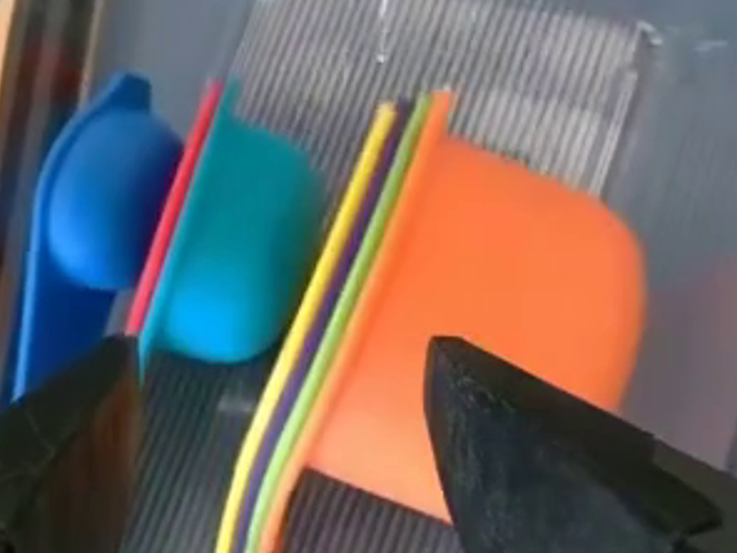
From the camera's point of view, is the blue cup at (93, 210) or the spot at pixel (135, 61) farther away? Answer: spot at pixel (135, 61)
How much deeper does the spot at pixel (302, 80) sit in the image than the orange cup at (501, 312)? (Unit: inches) Answer: 2.5
The spot at pixel (449, 163) and the spot at pixel (135, 66): which is further from the camera? Answer: spot at pixel (135, 66)
